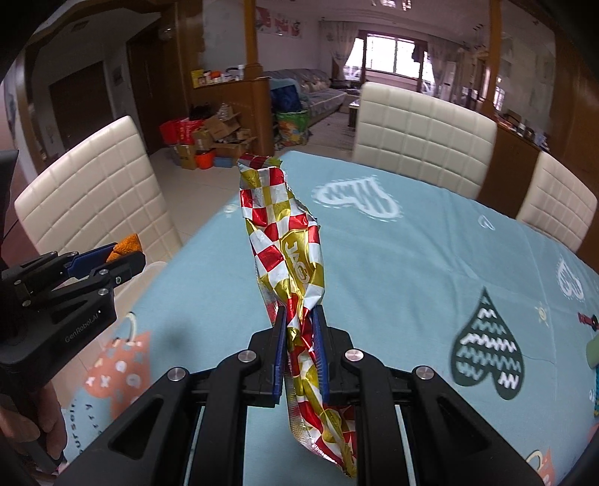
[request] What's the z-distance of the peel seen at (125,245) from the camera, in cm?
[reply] 14.3 cm
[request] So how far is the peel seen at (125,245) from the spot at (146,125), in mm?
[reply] 3702 mm
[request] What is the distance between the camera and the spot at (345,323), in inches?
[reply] 9.7 in
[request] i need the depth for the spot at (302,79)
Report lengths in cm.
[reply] 344.6 cm
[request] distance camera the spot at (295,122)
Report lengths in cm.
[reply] 226.4 cm
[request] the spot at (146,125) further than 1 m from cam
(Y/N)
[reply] Y
